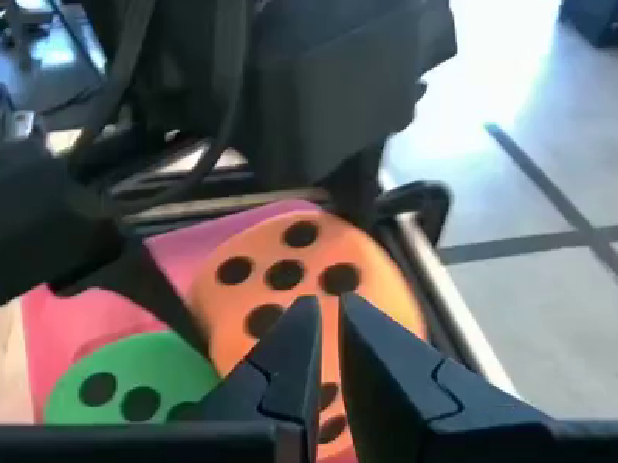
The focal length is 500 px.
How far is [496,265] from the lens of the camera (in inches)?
61.36

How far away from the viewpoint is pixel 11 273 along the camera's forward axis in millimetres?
128

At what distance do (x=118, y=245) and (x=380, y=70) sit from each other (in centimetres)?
8.4

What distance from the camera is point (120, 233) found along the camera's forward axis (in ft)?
0.45

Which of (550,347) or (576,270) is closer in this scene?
(550,347)

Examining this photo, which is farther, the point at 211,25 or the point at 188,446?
the point at 211,25

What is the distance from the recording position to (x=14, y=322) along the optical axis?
0.34 meters

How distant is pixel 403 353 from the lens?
77 millimetres

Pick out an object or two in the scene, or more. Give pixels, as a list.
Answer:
- orange die (291, 277)

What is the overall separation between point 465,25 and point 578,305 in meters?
2.17

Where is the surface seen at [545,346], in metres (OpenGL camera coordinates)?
(0.622, -0.302, -1.347)

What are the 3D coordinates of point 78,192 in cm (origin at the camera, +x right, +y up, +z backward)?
(-6.1, 1.0, -13.1)

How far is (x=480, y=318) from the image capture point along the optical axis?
1.40 m

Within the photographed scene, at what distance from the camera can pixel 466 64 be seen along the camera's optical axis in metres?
2.66

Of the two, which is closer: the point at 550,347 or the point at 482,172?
the point at 550,347

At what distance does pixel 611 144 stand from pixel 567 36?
119.2cm

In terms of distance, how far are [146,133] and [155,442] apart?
143 millimetres

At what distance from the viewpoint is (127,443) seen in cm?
3.5
